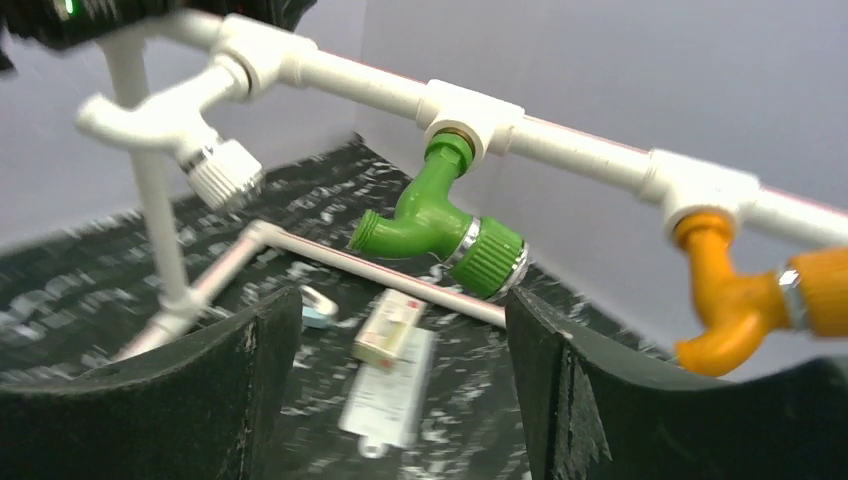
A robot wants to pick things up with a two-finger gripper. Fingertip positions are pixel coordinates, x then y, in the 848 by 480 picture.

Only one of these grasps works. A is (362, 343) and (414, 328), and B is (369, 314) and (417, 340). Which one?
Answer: B

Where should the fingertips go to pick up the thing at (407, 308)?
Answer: [[362, 324], [415, 346]]

